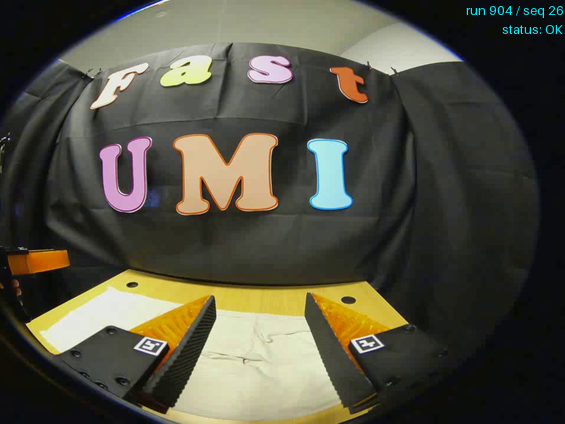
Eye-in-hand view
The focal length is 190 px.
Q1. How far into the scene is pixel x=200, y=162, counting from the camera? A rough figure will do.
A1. ~60 cm

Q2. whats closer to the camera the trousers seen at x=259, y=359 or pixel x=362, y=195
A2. The trousers seen at x=259, y=359

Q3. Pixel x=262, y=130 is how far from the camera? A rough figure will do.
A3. ~64 cm

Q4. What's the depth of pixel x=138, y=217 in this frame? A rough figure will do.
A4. ~59 cm

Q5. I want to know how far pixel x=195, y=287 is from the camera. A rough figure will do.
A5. ~64 cm

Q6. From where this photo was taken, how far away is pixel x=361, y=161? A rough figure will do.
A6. ~70 cm

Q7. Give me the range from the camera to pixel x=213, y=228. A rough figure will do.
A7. ~65 cm

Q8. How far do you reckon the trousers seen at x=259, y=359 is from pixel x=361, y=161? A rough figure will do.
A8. ~82 cm

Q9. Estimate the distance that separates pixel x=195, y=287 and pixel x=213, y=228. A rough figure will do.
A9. ~29 cm

